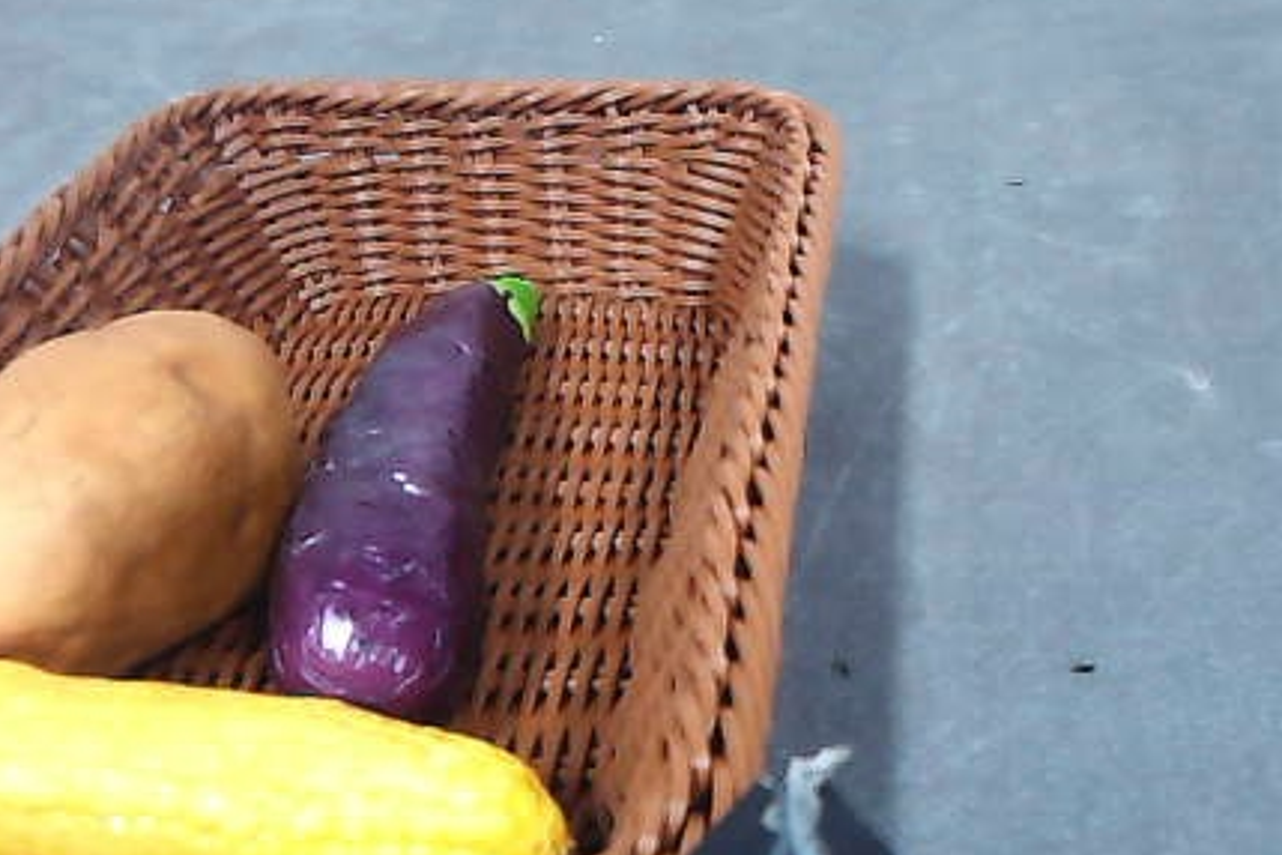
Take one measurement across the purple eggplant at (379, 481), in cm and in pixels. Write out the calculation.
Actual span ~ 3.4 cm
Edges: (312, 469), (488, 502)
Apparent span = sqrt((488 - 312)**2 + (502 - 469)**2) = 179 px
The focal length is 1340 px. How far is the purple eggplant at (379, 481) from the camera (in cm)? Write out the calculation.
Distance = focal length * actual span / apparent span = 1340 * 3.4 / 179 = 25.5 cm
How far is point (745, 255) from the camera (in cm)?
36.0
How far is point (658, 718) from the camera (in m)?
0.212
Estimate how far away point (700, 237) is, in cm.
38.6
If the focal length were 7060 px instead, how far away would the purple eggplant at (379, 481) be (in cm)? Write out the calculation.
Distance = focal length * actual span / apparent span = 7060 * 3.4 / 179 = 134.1 cm
